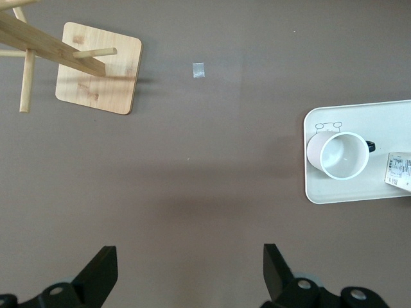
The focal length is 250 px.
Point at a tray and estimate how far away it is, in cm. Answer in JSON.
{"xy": [349, 192], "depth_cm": 57.7}
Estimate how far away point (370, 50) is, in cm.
52.7
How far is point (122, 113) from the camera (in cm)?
53.7
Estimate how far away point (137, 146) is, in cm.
55.4
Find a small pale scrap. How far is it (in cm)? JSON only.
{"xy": [199, 70], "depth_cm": 52.9}
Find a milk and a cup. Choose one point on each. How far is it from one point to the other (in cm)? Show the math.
Milk: pixel (399, 171), depth ≈ 55.1 cm
Cup: pixel (338, 156), depth ≈ 56.4 cm
Offset in the image plane ≈ 13.7 cm
Depth offset = 56.4 - 55.1 = 1.3 cm
Distance = √(offset in the image plane² + depth offset²) = √(13.7² + 1.3²) = 13.8 cm
